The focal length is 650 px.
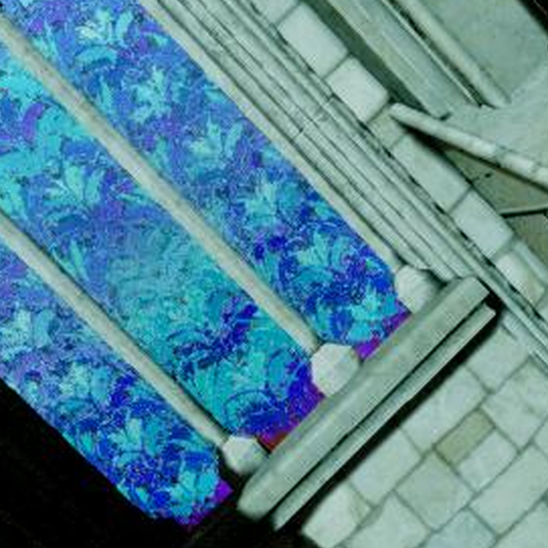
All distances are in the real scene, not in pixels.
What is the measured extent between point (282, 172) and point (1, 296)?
20.2 ft

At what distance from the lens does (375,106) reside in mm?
3620

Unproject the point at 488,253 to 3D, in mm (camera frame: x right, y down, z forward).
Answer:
(1221, -108, 3698)

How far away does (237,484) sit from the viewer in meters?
3.92

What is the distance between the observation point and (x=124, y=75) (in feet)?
31.0

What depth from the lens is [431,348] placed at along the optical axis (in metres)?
3.60

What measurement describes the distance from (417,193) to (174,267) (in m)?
8.60

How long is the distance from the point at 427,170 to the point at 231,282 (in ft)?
27.7

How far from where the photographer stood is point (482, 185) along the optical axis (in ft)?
11.6

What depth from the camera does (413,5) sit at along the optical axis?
3.15 metres

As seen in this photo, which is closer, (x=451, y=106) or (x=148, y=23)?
(x=451, y=106)

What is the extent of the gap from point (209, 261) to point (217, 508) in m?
8.15

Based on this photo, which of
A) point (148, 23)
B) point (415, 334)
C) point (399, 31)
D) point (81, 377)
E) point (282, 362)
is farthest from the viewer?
point (282, 362)

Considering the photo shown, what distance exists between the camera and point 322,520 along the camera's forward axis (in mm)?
3810

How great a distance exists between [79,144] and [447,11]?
878 cm

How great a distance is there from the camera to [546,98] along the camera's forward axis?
310 cm

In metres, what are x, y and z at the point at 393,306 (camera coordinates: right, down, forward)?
(2.10, 0.59, 11.35)

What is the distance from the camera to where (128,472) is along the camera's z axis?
4.34 metres

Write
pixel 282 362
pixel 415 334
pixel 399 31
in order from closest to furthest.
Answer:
pixel 399 31 < pixel 415 334 < pixel 282 362

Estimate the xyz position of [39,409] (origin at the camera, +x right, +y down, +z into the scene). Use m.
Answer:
(-1.53, 0.89, 4.20)

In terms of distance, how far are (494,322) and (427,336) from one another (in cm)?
54

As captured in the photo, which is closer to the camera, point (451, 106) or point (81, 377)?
point (451, 106)
